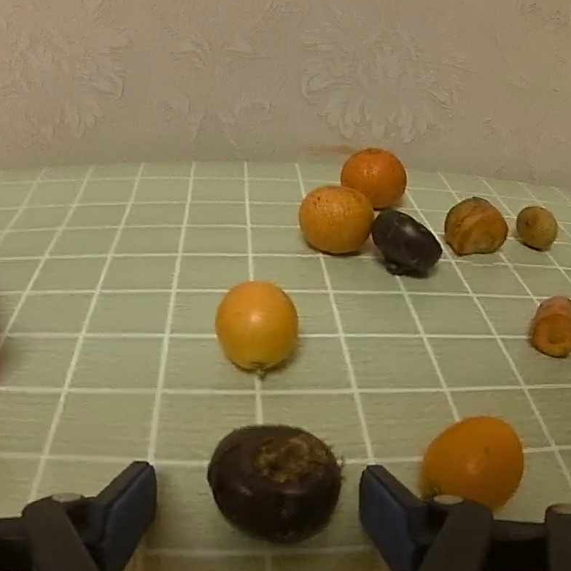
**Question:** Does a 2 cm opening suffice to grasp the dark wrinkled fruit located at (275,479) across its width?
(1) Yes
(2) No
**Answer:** 2

